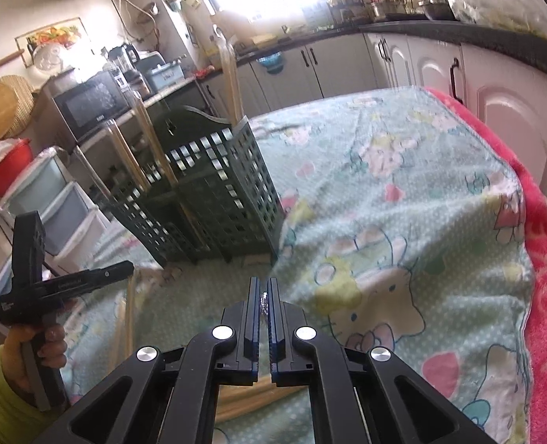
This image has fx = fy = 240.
### am i right that the point at x=150, y=68 is further from camera than the point at x=406, y=297
Return a boolean.
True

### What distance is the point at x=305, y=83 from the camera at (cm)?
149.1 cm

### Compute the norm of the vector from the point at x=382, y=353 to the point at x=305, y=83. (in cm)
176.4 cm

### I want to know how far the point at x=389, y=70 is from the camera. (in cm)
99.1 cm

### Depth of the point at x=364, y=87 from the viewer (cm)?
142.6 cm

### The point at x=382, y=353 is less than 8.6 cm from camera, true? Return a boolean.
True

### What's the camera depth reading for the point at x=446, y=349 (cm)?
11.8 cm

